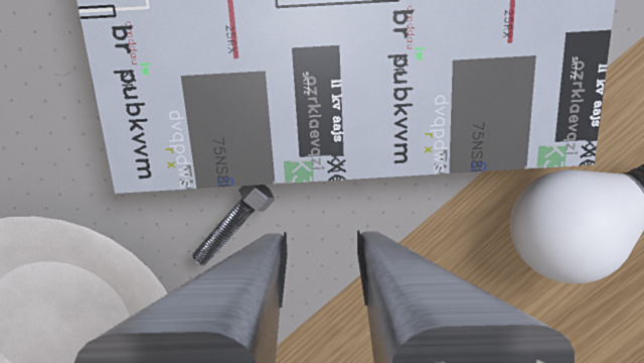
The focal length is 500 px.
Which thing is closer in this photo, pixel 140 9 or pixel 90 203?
pixel 140 9

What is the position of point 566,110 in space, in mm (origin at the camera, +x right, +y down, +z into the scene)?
(116, -34, 238)

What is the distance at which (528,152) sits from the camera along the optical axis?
0.245 metres

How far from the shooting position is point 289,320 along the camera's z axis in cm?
29.9

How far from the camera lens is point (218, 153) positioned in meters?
0.240

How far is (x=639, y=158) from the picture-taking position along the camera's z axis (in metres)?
0.275

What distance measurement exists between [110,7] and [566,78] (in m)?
0.208

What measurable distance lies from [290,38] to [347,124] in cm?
4.7

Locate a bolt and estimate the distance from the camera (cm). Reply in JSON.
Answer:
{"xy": [233, 221], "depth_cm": 26.4}

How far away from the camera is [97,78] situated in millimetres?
227

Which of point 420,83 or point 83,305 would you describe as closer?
point 420,83

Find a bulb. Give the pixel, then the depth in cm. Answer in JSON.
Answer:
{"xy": [579, 223], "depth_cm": 22.9}

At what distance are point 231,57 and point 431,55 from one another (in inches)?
3.55

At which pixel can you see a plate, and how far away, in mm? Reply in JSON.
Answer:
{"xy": [63, 288], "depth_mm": 283}

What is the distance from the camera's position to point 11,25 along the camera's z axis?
241mm

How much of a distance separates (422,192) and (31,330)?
0.780 ft

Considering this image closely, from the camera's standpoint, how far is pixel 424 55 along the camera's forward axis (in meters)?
0.228

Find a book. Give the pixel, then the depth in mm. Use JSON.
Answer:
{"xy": [342, 88], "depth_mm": 232}

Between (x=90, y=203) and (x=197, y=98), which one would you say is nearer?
(x=197, y=98)

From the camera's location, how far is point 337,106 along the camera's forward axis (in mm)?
234

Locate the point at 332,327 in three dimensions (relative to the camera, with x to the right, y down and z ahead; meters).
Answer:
(0.006, 0.088, 0.304)
